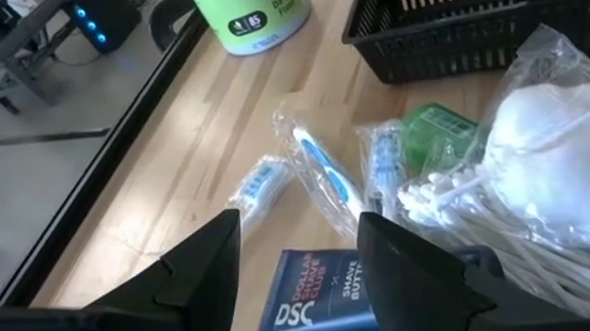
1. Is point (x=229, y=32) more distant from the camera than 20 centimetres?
Yes.
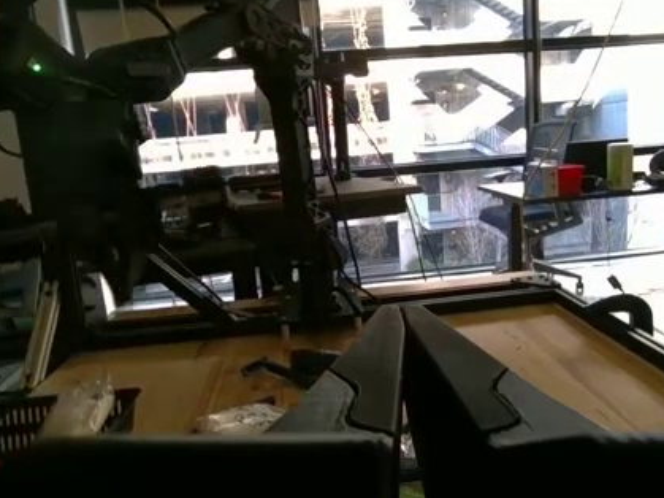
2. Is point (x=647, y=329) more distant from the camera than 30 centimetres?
Yes.
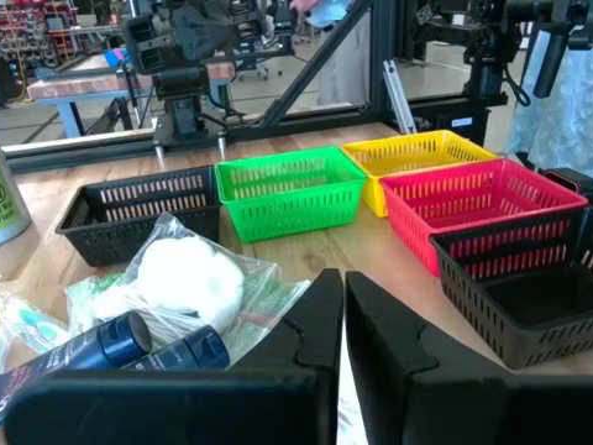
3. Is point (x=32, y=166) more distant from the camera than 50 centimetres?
Yes.
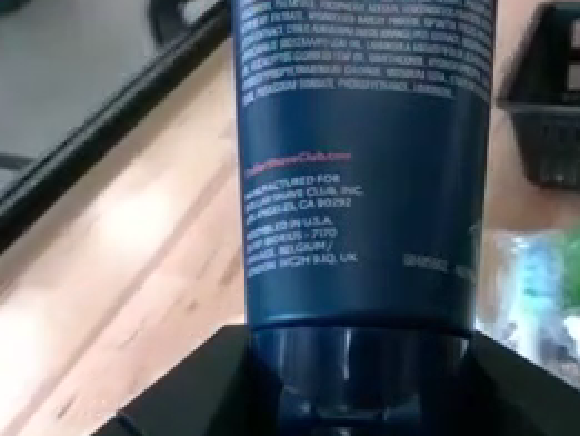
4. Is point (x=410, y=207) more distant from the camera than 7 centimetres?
Yes.
